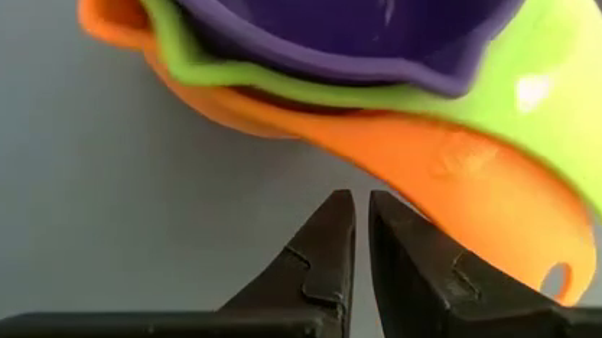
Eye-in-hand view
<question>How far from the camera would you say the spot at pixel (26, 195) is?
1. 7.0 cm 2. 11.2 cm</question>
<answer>2</answer>
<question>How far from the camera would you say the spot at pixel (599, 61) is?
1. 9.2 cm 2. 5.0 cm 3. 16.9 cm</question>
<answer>1</answer>
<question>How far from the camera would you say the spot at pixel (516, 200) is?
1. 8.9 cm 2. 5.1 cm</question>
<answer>1</answer>
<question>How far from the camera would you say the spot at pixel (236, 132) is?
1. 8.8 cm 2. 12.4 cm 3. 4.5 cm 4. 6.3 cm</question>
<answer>2</answer>
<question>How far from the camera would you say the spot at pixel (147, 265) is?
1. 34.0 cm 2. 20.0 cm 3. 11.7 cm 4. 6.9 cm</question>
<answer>3</answer>
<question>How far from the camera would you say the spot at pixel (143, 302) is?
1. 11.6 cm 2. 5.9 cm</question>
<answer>1</answer>
